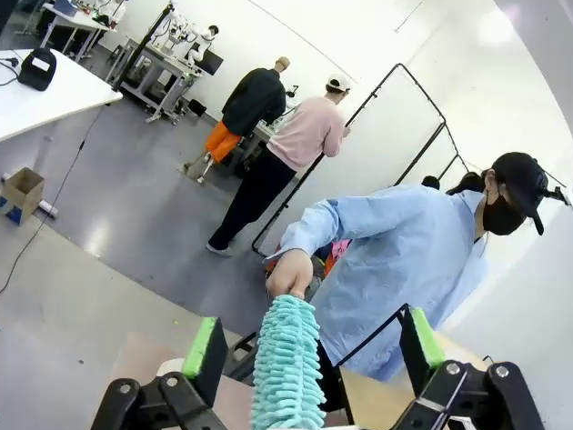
Input: Given the spot at pixel (225,64) and the spot at pixel (456,250), return the one farther from the camera.
Output: The spot at pixel (225,64).
Input: camera to the spot at pixel (206,215) distance pls
Output: 320 cm.
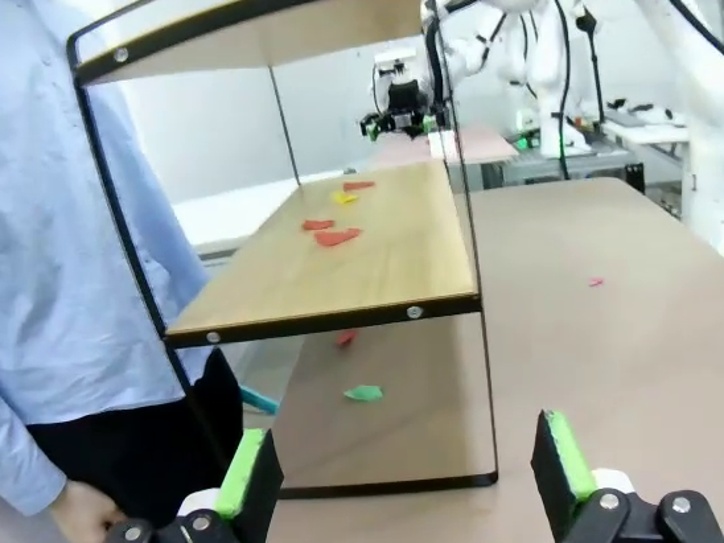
Input: Given the spot at pixel (324,329) and the spot at pixel (106,12), return the one farther from the camera.
Output: The spot at pixel (106,12).
Input: camera to the spot at pixel (312,194) distance pls
Output: 57 cm.
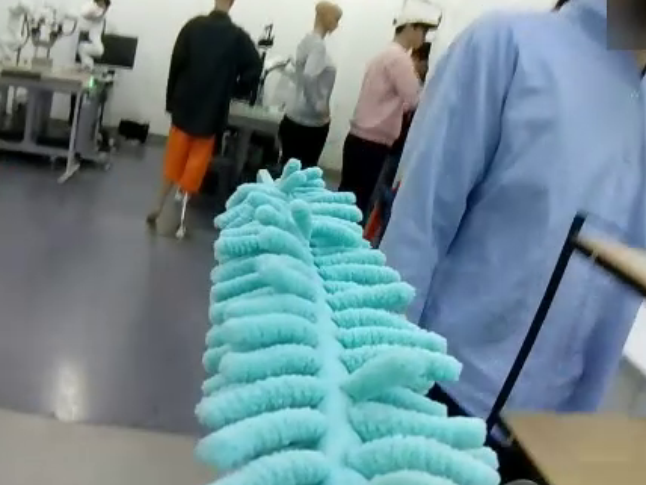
Input: Given the spot at pixel (79,348) and the spot at pixel (518,169), return the one farther from the camera.
Output: The spot at pixel (79,348).
Input: camera to the spot at pixel (24,126) distance pls
Output: 444 cm.
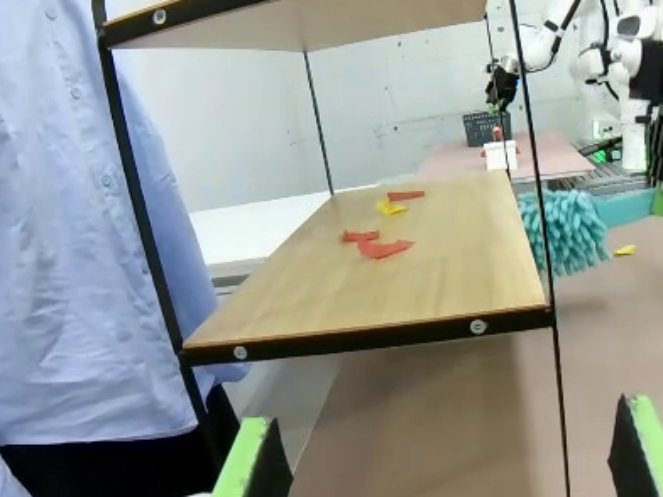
Input: Given the spot at pixel (352,95) and the spot at pixel (660,352), return the one farther from the camera.
Output: The spot at pixel (352,95).
Input: camera to the spot at pixel (489,136) distance pls
Output: 247 cm.
